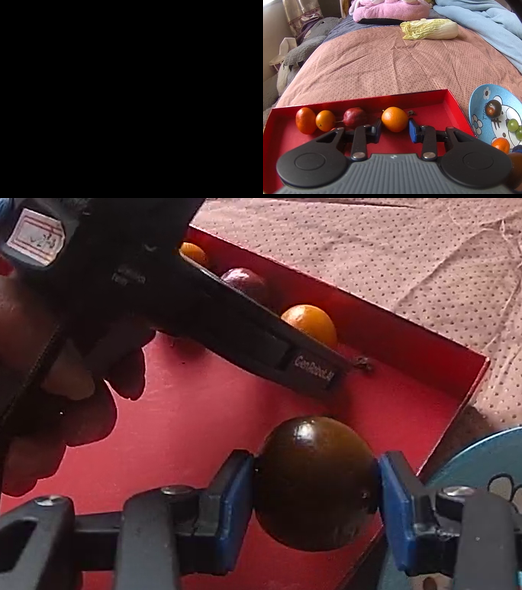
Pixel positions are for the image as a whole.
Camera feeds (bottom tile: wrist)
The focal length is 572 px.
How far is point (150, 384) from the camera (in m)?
0.298
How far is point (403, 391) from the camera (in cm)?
30.9
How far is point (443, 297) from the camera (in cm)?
37.6
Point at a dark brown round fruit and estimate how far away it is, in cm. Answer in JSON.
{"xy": [317, 495], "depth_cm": 12.8}
